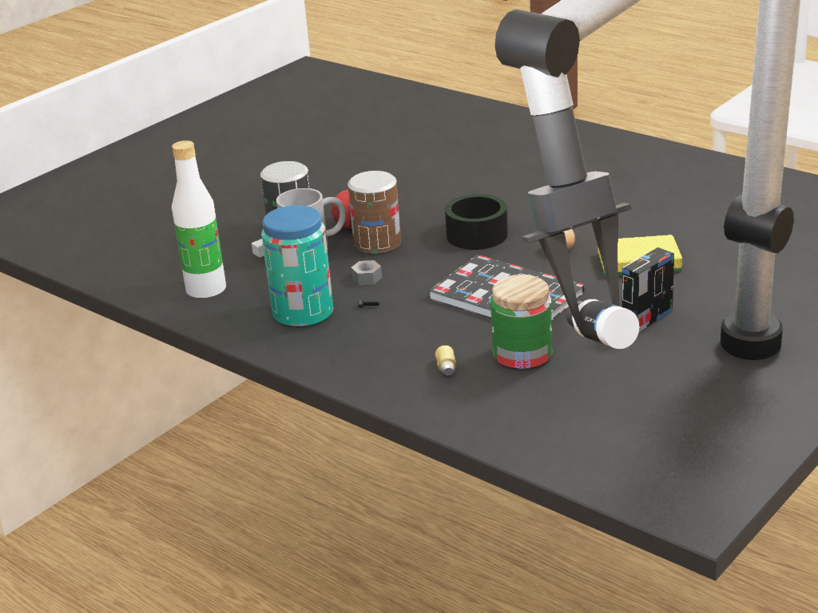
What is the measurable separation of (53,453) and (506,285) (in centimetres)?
123.6

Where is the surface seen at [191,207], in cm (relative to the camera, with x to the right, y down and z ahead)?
(-30.9, -14.1, 195.1)

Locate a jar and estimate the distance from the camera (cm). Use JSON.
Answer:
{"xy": [521, 322], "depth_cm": 175.4}

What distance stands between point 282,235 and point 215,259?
0.617 feet

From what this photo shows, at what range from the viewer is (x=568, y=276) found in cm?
146.2

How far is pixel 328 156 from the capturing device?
2.44m

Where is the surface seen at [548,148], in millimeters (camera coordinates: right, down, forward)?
(145, -164, 1426)

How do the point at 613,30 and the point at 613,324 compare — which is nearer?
the point at 613,324

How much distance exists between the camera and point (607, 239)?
146.8 cm

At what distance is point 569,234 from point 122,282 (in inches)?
26.67

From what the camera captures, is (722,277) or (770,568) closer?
(722,277)

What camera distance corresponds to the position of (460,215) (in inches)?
84.71

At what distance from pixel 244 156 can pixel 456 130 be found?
38.7cm

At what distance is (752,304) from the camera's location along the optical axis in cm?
175.4

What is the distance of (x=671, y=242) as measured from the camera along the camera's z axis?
6.630 feet

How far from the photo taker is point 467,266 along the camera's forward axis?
2019 mm

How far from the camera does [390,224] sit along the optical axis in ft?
6.83
